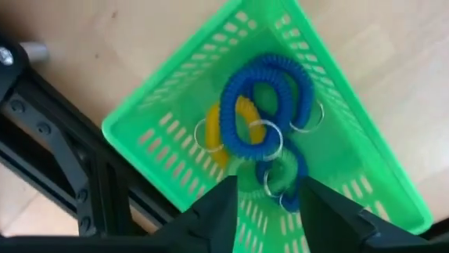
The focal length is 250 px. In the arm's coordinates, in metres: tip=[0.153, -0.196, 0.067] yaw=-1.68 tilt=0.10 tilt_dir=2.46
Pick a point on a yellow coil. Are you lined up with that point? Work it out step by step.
Yellow coil: pixel (246, 108)
Going straight down, the gripper lands at: (265, 139)
Gap right in the image ≈ -0.013 m
Gap up in the image ≈ 0.017 m
Image right, in the arm's axes = (cos(yaw), sin(yaw)) = (cos(-1.68), sin(-1.68)) = (-0.109, -0.994)
Image up, in the arm's axes = (-sin(yaw), cos(yaw)) = (0.994, -0.109)
Move = gap right × image right + gap up × image up = -0.013 × (-0.109, -0.994) + 0.017 × (0.994, -0.109) = (0.018, 0.011) m
Goal = tip + move = (0.153, -0.196) + (0.018, 0.011) = (0.171, -0.185) m
Length of the move = √(0.018² + 0.011²) = 0.021 m
Lined up (within 0.02 m)? 0.021 ≥ 0.02, so no
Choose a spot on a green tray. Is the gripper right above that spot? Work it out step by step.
Green tray: pixel (256, 27)
Going straight down, the gripper lands at: (265, 139)
Gap right in the image ≈ -0.007 m
Gap up in the image ≈ 0.063 m
Image right, in the arm's axes = (cos(yaw), sin(yaw)) = (cos(-1.68), sin(-1.68)) = (-0.109, -0.994)
Image up, in the arm's axes = (-sin(yaw), cos(yaw)) = (0.994, -0.109)
Move = gap right × image right + gap up × image up = -0.007 × (-0.109, -0.994) + 0.063 × (0.994, -0.109) = (0.063, 0.000) m
Goal = tip + move = (0.153, -0.196) + (0.063, 0.000) = (0.216, -0.196) m
Length of the move = √(0.063² + 0.000²) = 0.063 m
Lined up (within 0.02 m)? 0.063 ≥ 0.02, so no
